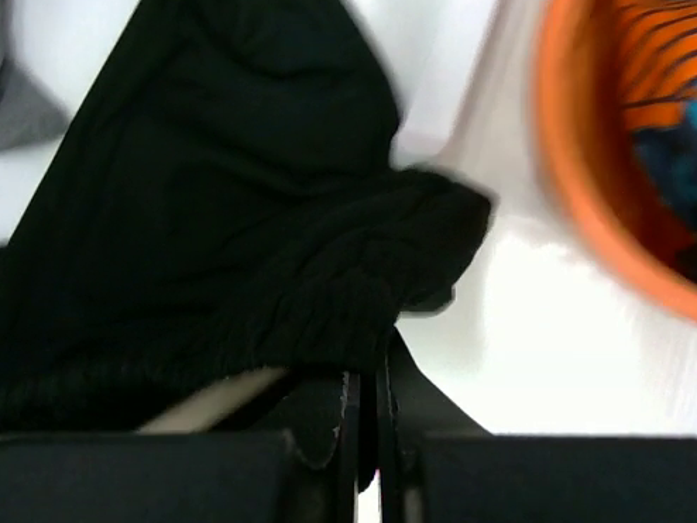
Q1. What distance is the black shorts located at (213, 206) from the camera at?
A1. 34.4 cm

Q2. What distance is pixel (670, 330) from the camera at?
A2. 30.1 cm

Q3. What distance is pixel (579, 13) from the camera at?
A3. 15.7 cm

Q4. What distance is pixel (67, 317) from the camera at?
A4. 35.1 cm

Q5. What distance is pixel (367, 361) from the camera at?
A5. 11.4 cm

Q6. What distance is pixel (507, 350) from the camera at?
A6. 32.0 cm

